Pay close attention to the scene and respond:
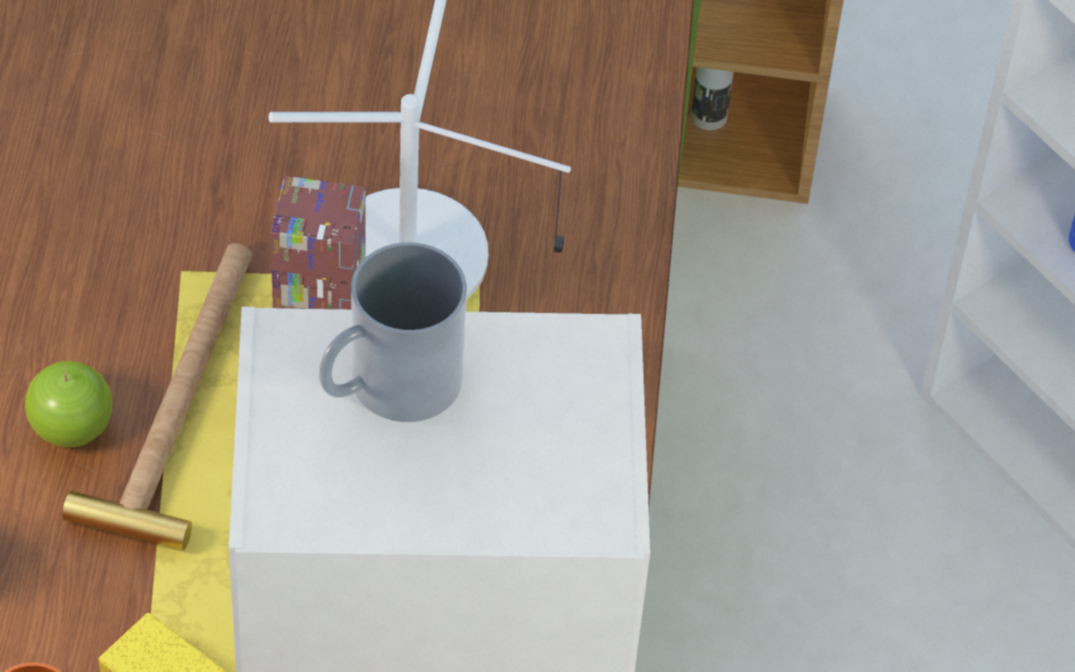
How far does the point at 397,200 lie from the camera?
3.101m

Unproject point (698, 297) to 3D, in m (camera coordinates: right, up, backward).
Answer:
(0.198, 0.047, -4.040)

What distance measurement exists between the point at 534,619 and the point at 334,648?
0.157 m

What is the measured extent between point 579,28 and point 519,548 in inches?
38.44

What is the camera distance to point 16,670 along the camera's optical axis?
2686 millimetres

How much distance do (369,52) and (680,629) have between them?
2.852 feet

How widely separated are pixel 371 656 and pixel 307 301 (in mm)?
482

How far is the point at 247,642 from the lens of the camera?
2489 millimetres

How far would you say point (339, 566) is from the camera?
2407 mm

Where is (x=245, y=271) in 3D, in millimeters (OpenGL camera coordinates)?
(-271, 60, -3048)

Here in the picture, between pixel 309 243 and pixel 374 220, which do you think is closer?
pixel 309 243

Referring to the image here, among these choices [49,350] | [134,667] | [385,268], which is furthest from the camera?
[49,350]

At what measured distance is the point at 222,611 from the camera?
2835mm

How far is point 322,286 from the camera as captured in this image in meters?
2.876

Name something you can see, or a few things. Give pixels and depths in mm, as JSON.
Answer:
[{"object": "mug", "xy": [401, 358], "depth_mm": 2402}]

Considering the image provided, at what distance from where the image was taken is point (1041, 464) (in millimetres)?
3893

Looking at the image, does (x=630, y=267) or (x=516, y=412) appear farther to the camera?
(x=630, y=267)

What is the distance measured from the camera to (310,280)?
9.418 ft
